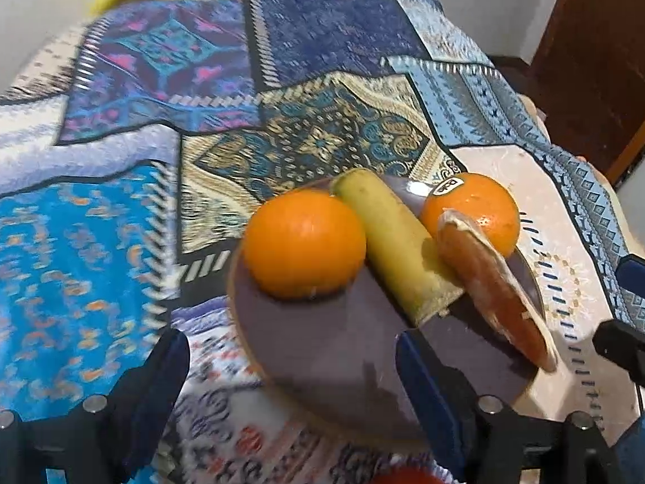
**Question:** Is the small orange at (304, 240) under 15 cm wide?
**Answer:** Yes.

**Question:** Moving the dark plate at (326, 352) toward the patchwork cloth at (85, 222): is that a move to the left or to the right in this view?
**Answer:** Left.

**Question:** Looking at this image, is the small orange at (304, 240) placed to the right or the left of the patchwork cloth at (85, 222)?
**Answer:** Right.

**Question:** In the image, does the dark plate at (326, 352) appear up or down from the small orange at (304, 240)?
**Answer:** Down.

